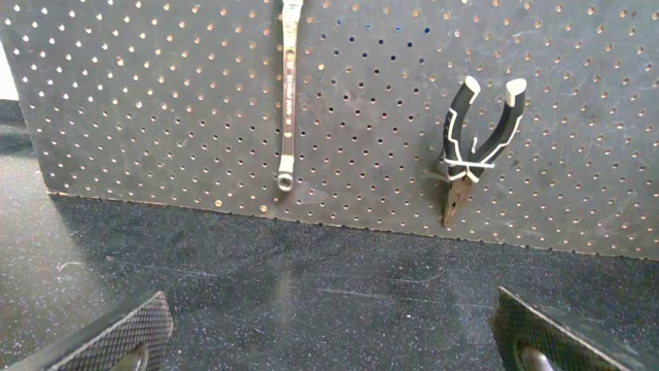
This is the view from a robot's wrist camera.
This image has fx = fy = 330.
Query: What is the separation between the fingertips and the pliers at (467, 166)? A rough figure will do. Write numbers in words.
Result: Twenty-five centimetres.
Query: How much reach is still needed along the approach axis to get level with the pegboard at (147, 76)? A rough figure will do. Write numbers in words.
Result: Twenty-six centimetres.
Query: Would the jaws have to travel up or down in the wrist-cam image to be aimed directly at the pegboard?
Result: Up.
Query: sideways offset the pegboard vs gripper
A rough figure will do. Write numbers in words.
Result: Nineteen centimetres left.
